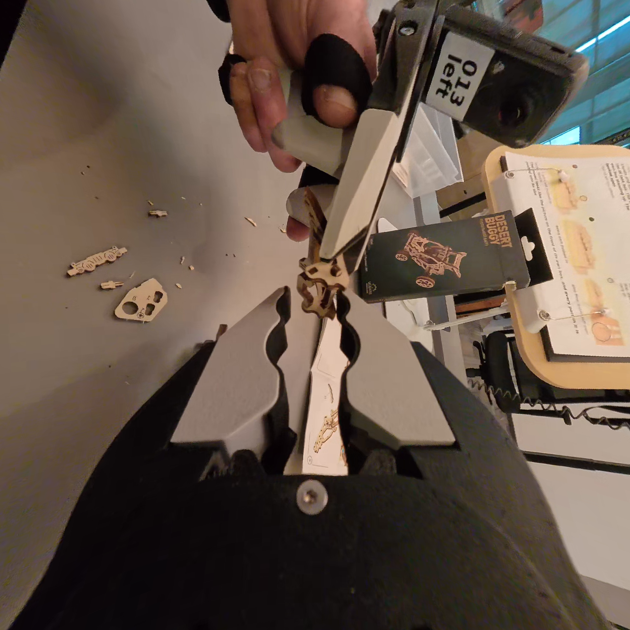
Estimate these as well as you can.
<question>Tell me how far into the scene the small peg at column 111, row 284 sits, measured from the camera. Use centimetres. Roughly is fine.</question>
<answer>16 cm</answer>
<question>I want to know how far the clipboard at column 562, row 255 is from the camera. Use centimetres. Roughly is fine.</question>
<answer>33 cm</answer>
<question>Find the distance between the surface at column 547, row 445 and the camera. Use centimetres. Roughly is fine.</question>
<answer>335 cm</answer>
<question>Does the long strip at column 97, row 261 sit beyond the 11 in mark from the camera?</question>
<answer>no</answer>
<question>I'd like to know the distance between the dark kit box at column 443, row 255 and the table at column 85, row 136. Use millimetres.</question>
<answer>340 mm</answer>
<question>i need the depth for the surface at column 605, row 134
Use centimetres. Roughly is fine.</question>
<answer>381 cm</answer>
